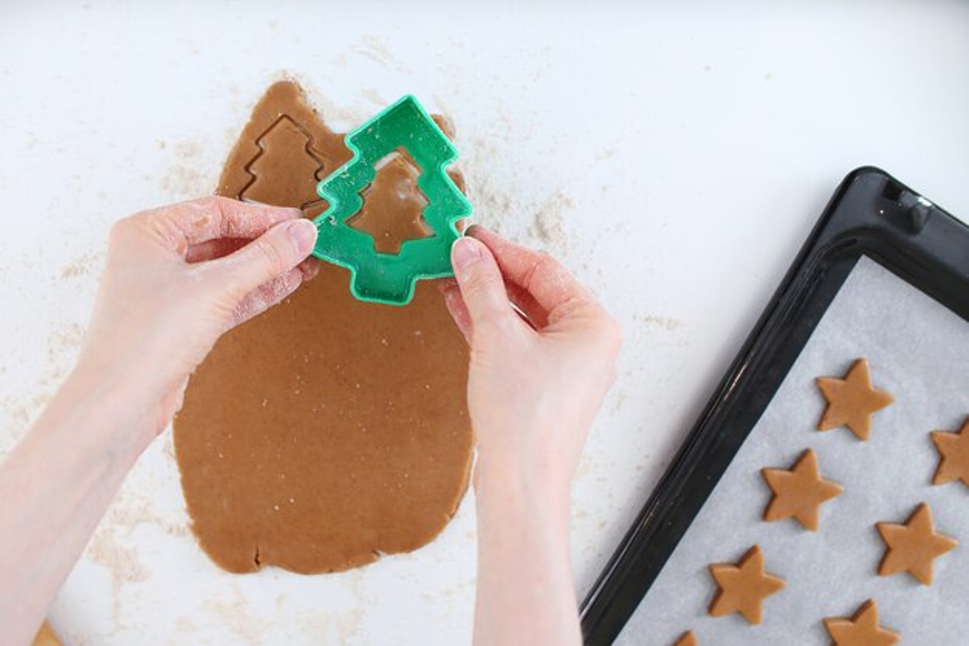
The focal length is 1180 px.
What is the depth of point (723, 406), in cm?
64.1
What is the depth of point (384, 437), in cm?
63.5
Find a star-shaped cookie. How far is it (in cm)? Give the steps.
Position in the image: (852, 400)
Endpoints: (835, 428), (867, 361)
Size in the image = sqrt((867 - 835)^2 + (428 - 361)^2) = 74 px
Actual size ≈ 4.0 cm
Distance from the camera = focal length * actual size / size in the image = 1180 * 4.0 / 74 = 63.8 cm
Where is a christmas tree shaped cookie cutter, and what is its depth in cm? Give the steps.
Position in the image: (350, 202)
Endpoints: (375, 301), (410, 96)
Size in the image = sqrt((410 - 375)^2 + (301 - 96)^2) = 208 px
Actual size ≈ 10.2 cm
Distance from the camera = focal length * actual size / size in the image = 1180 * 10.2 / 208 = 57.9 cm
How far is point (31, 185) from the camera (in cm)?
63.0
